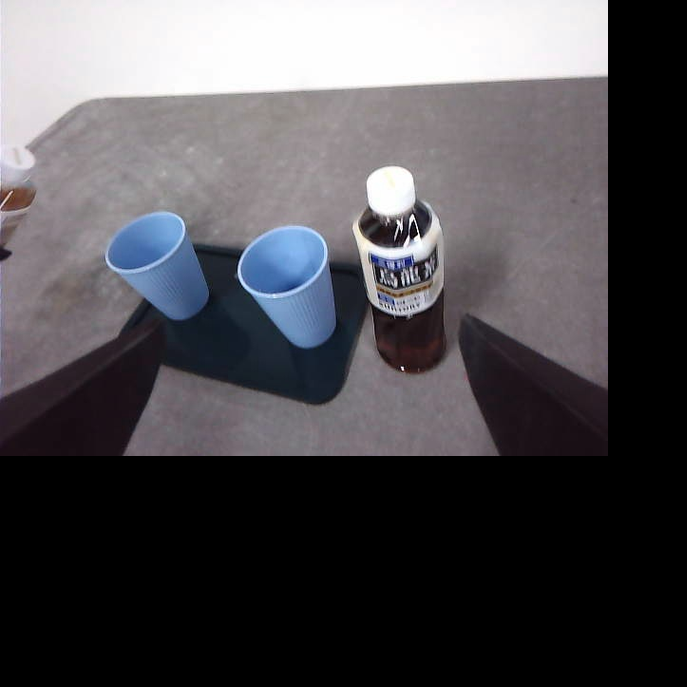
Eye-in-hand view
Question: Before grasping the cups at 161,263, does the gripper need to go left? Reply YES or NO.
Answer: YES

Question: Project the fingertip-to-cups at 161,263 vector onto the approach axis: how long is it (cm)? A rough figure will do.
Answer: 27

